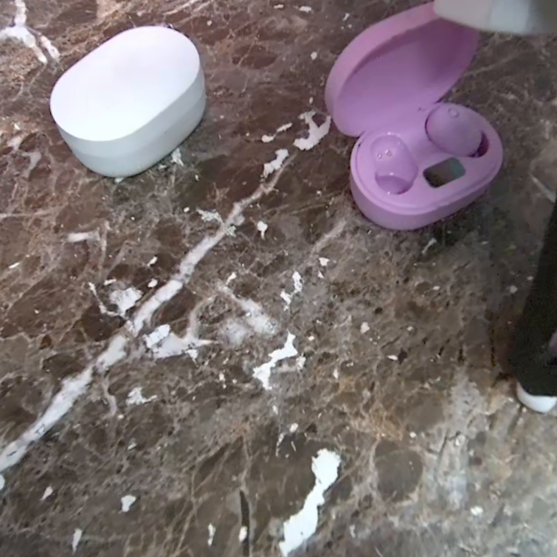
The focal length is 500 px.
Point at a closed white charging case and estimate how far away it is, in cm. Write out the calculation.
Position in the image: (128, 101)
Edge pixels: (67, 144), (200, 56)
Size in pixels = √((200 - 67)² + (144 - 56)²) = 159 px
Real size ≈ 5.8 cm
Distance from the camera = focal length · real size / size in pixels = 500 · 5.8 / 159 = 18.2 cm
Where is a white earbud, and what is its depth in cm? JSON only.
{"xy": [537, 402], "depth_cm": 16.7}
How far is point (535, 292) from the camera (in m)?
0.14
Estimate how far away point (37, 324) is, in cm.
17.2
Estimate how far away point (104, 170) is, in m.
0.19
